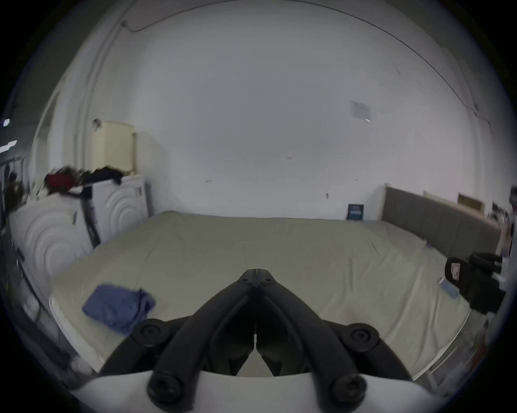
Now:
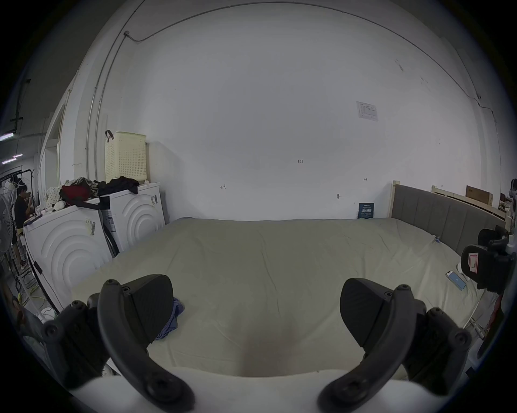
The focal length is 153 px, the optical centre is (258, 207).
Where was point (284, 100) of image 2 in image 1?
[277, 96]
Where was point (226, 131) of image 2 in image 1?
[215, 124]
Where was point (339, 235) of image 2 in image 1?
[326, 235]
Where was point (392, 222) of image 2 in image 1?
[382, 225]
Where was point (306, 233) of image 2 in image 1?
[291, 232]
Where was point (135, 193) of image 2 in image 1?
[118, 184]
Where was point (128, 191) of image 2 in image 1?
[111, 182]
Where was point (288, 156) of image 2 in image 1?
[277, 152]
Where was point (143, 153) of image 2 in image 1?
[130, 144]
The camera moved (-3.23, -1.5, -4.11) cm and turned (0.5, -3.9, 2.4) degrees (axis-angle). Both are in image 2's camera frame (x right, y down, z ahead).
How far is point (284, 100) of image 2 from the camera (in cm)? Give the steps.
In image 1: (277, 96)
Lens distortion: too large to triangulate
Estimated depth ≈ 103.4 cm
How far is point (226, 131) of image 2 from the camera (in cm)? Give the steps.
In image 1: (215, 124)
Lens distortion: too large to triangulate
Estimated depth ≈ 113.7 cm
